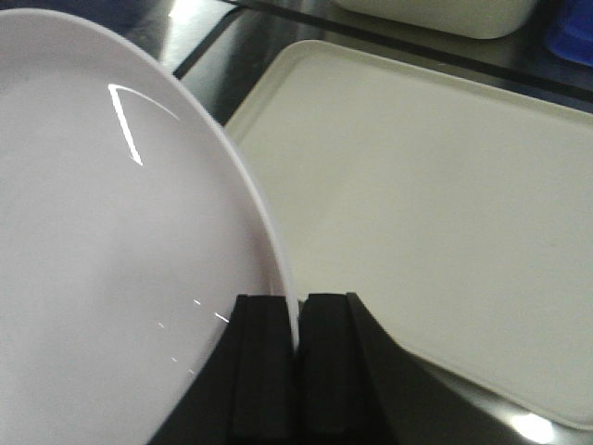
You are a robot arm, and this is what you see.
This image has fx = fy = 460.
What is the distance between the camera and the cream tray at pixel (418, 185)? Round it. 40 cm.
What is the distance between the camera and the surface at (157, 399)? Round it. 16 cm.
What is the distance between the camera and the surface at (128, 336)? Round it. 16 cm.
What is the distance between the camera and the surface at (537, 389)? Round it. 31 cm.
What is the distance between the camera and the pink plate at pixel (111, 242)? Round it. 16 cm.
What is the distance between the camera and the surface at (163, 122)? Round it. 15 cm.
